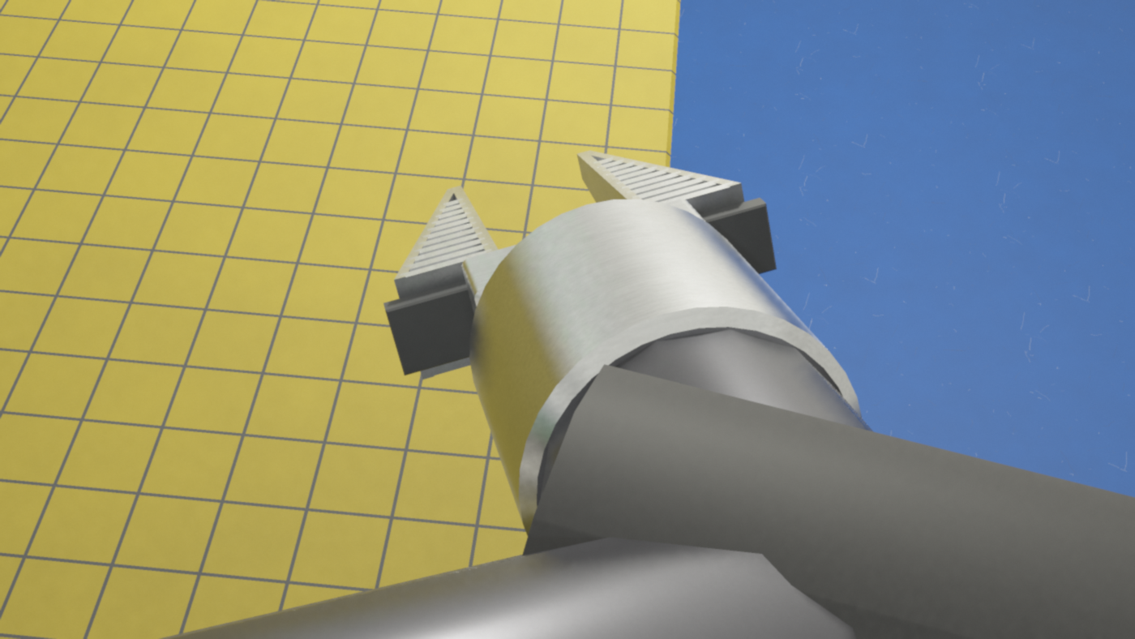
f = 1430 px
At what distance from the camera does the spot at (648, 134) appear?
A. 72.8 inches B. 126.4 inches C. 41.9 inches D. 24.2 inches
D
At what distance from the camera does the spot at (675, 177) appear?
A. 24.3 inches B. 16.1 inches C. 10.7 inches D. 7.1 inches
B
At what distance from the camera does the spot at (927, 491) appear?
A. 7.9 inches B. 15.3 inches C. 57.2 inches D. 29.6 inches
A
At what distance from the camera does the spot at (994, 543) appear?
A. 4.5 inches B. 7.6 inches
B
At what distance from the camera does the spot at (208, 377) appear?
A. 20.2 inches B. 38.1 inches
A
At what distance from the camera does the spot at (421, 341) appear?
A. 29.6 inches B. 14.8 inches
B
Camera-to-spot at (1060, 596) range?
A. 7.4 inches B. 3.9 inches
A
